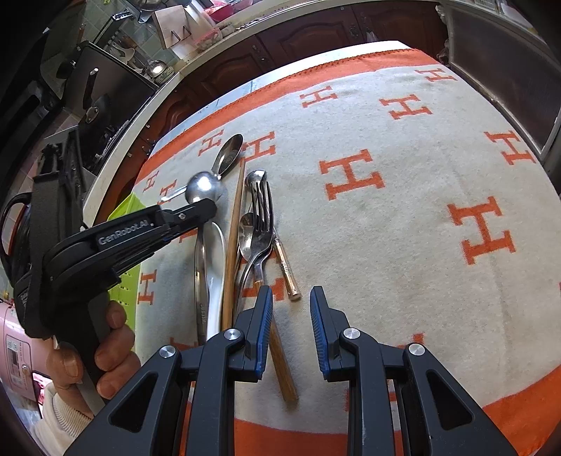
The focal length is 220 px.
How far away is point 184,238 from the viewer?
0.751ft

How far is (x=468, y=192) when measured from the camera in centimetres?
11.8

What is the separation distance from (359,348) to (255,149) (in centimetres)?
23.4

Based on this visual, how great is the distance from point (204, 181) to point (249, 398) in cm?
20.2

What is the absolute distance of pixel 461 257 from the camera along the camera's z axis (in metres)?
0.107

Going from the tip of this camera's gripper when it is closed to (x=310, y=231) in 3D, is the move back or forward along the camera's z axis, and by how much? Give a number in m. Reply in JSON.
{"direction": "forward", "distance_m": 0.034}

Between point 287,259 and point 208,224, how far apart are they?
3.55 inches

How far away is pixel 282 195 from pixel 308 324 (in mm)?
112

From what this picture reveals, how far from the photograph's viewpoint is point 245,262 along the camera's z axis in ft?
0.579

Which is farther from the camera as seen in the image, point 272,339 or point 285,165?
point 285,165

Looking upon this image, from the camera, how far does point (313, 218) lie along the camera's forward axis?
16.7cm

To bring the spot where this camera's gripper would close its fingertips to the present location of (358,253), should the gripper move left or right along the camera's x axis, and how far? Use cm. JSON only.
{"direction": "right", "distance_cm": 4.5}

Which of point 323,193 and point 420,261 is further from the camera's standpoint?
point 323,193

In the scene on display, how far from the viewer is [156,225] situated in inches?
4.01

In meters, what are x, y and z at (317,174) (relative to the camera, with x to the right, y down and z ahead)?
(0.024, -0.059, 0.182)

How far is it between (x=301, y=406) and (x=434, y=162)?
208mm

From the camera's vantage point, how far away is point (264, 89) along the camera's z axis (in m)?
0.311

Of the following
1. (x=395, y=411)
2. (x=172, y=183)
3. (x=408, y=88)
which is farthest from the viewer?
(x=172, y=183)

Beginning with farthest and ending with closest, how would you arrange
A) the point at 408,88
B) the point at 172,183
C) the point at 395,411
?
the point at 172,183
the point at 408,88
the point at 395,411

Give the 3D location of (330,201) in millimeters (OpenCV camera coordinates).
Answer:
(32, -31, 165)

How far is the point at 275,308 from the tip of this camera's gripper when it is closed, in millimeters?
27

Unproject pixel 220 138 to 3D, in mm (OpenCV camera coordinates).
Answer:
(-109, -159, 293)

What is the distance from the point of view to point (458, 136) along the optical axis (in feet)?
0.442

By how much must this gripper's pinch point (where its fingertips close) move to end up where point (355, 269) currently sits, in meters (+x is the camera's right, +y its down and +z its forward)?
(0.042, -0.018, 0.008)

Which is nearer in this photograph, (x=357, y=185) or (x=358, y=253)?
(x=358, y=253)

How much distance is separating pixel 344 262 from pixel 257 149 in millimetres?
171

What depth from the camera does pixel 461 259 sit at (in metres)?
0.106
